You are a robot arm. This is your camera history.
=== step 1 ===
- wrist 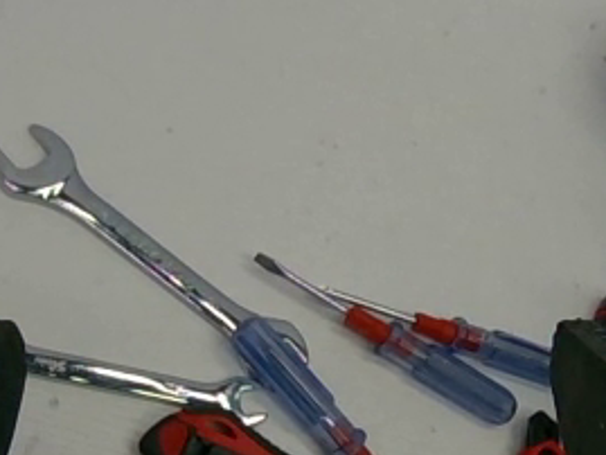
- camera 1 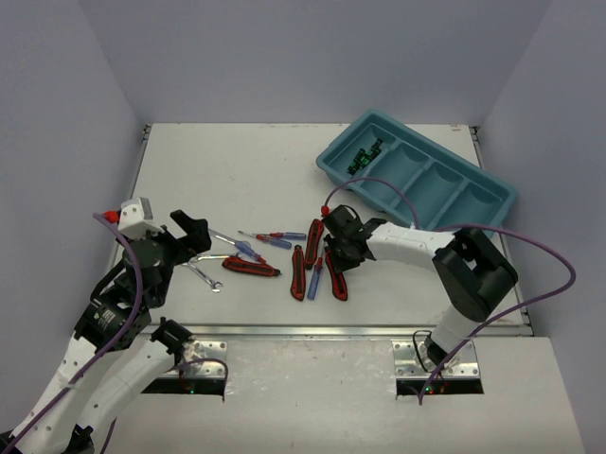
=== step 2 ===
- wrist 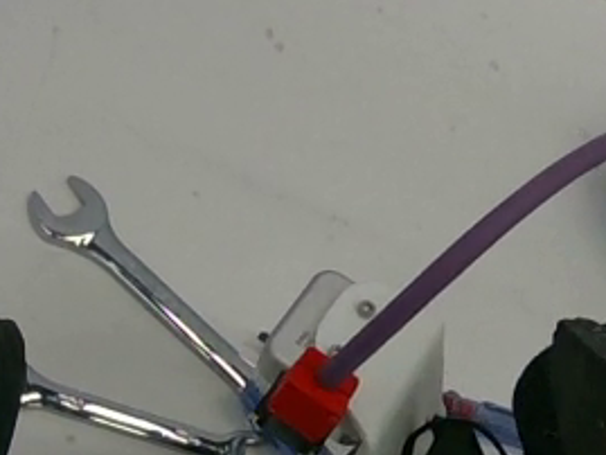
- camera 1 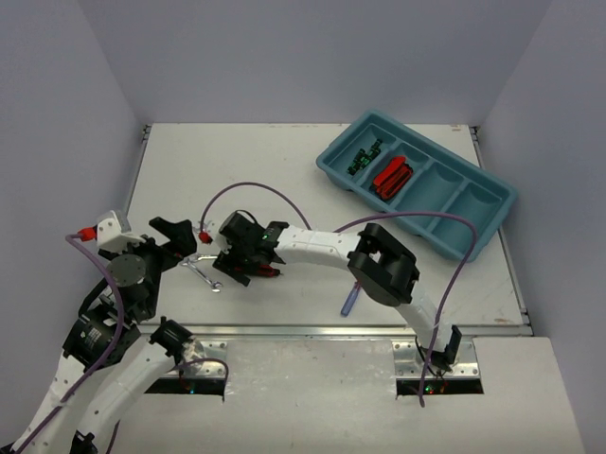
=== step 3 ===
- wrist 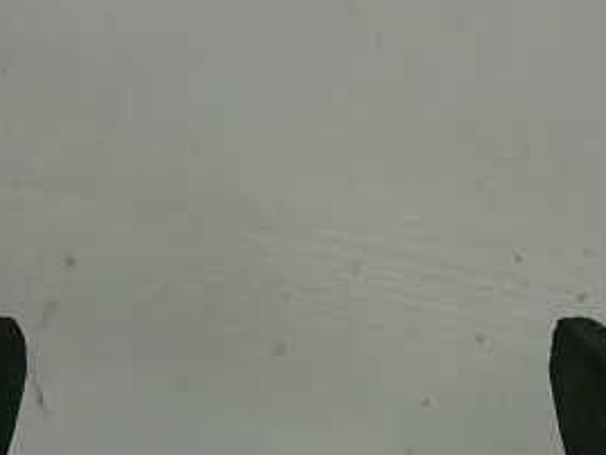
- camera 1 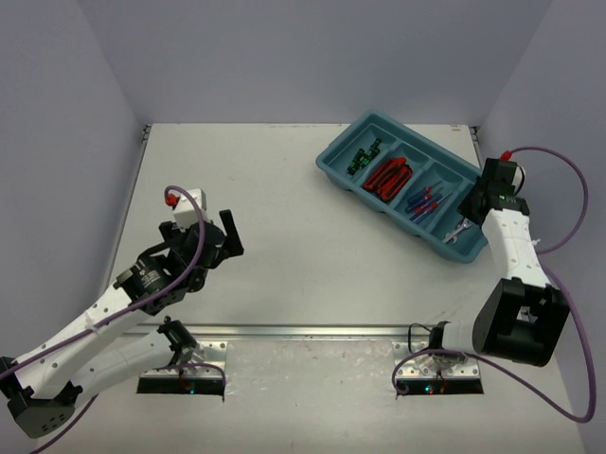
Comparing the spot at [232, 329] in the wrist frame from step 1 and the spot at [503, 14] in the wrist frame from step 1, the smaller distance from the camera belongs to the spot at [232, 329] in the wrist frame from step 1.
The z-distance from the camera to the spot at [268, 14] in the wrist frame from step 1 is 52 cm.
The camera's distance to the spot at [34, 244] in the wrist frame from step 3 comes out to 36 cm.
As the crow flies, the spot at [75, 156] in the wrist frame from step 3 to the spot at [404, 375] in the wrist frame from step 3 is 16 cm.
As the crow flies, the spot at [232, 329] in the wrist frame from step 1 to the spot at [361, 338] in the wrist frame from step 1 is 7 cm.
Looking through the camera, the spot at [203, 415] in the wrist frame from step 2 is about 43 cm away.
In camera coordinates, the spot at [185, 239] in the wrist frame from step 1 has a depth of 44 cm.
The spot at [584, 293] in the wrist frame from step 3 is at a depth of 39 cm.
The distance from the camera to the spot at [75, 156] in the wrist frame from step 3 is 37 cm.
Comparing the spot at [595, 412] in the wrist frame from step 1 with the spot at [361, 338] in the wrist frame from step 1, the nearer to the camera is the spot at [595, 412] in the wrist frame from step 1.
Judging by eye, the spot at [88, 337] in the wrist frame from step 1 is 41 cm from the camera.
